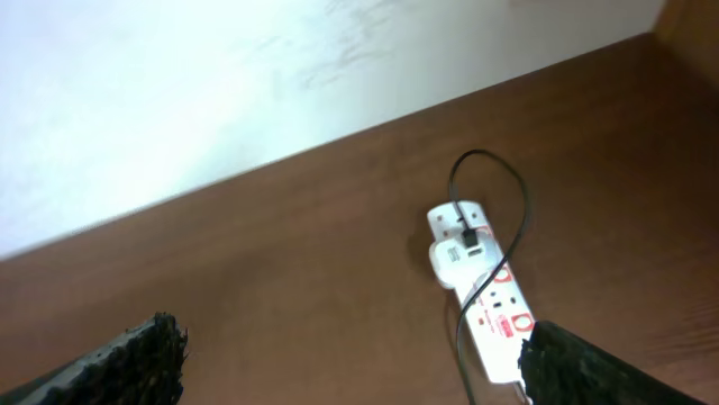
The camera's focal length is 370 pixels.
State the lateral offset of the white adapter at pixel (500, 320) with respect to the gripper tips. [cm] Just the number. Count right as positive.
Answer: 15.0
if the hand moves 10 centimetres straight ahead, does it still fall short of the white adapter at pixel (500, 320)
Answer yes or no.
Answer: Yes
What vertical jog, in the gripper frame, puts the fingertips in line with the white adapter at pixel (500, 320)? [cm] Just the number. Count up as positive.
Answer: -20.0
